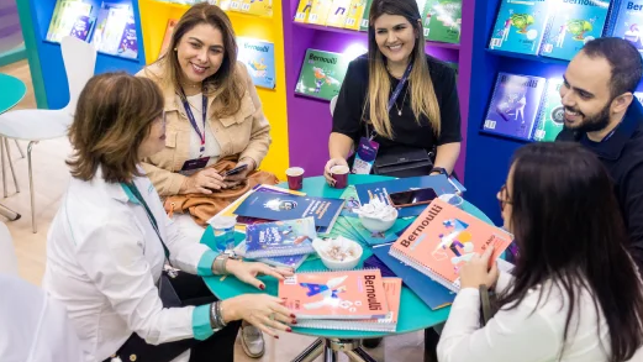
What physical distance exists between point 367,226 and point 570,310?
0.93 metres

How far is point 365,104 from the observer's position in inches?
127

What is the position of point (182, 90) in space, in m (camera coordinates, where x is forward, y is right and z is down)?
(2.98, -0.61, -0.40)

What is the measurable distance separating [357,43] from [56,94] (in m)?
2.82

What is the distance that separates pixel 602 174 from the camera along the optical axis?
1.56 m

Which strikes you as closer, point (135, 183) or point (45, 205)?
point (135, 183)

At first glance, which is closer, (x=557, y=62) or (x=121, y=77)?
(x=121, y=77)

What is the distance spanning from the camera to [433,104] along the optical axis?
312cm

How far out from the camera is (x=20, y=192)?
4647 millimetres

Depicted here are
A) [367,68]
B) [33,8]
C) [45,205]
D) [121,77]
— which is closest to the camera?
[121,77]

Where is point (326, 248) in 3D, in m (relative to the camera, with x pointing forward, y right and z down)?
(2.23, 0.02, 0.22)

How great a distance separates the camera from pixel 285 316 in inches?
77.3

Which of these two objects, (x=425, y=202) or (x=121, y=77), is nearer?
(x=121, y=77)

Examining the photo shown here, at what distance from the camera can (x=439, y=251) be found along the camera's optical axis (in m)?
2.19

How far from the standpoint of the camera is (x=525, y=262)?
1.66 m

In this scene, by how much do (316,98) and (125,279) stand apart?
2.46 m

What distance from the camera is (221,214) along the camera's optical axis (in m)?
2.54

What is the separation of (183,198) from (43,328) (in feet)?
4.76

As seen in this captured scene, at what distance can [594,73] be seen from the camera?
7.58ft

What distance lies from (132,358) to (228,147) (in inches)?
48.8

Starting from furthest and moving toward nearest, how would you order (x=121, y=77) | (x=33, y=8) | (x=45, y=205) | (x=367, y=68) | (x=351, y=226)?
(x=33, y=8), (x=45, y=205), (x=367, y=68), (x=351, y=226), (x=121, y=77)

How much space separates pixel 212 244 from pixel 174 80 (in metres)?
0.87

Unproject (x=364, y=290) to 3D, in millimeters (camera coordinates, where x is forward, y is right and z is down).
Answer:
(2044, 128, 327)
